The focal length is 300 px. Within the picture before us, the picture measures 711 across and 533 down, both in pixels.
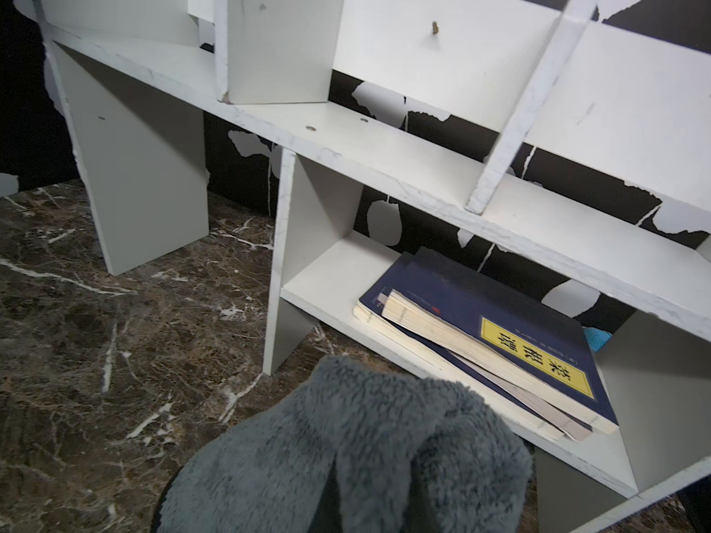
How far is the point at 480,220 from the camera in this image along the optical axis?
171 mm

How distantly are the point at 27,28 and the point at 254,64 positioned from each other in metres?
0.486

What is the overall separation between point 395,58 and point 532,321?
260 mm

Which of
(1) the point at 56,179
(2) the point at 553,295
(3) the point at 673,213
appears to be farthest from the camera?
(1) the point at 56,179

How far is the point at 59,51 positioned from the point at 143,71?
0.353 feet

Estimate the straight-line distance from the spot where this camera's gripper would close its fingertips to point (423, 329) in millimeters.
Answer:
152

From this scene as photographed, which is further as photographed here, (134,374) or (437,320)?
(134,374)

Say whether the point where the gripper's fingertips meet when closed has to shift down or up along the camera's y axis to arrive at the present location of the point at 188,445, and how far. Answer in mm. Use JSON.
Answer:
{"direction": "down", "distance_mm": 97}

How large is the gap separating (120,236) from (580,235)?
48.4 centimetres

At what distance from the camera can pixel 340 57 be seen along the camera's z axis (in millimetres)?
300

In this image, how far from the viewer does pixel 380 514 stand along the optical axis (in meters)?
0.058

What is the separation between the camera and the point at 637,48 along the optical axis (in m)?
0.203

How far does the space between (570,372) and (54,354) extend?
478 millimetres

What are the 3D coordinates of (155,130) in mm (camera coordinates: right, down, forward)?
(-241, -153, 379)

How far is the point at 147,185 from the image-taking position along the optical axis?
39.3 cm

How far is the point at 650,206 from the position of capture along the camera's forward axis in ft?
1.343

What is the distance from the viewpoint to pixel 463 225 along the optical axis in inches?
6.91

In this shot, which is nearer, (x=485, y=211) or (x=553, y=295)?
(x=485, y=211)

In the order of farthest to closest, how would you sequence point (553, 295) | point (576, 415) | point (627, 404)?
point (553, 295) > point (627, 404) > point (576, 415)

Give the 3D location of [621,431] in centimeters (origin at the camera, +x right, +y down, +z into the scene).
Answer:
(23.8, 13.7, 25.1)

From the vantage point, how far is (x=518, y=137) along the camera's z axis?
0.155 m

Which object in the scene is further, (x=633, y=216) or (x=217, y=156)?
(x=217, y=156)

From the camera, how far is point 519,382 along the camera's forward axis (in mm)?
217

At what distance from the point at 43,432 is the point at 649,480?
0.487 metres

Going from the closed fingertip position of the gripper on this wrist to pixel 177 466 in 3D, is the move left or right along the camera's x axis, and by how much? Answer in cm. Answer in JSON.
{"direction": "left", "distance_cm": 15.6}

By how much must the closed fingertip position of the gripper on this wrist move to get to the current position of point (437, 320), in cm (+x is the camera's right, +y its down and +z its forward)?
(6.0, -1.4, 13.8)

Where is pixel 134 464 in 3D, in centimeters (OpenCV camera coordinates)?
(-18.3, 15.3, 25.3)
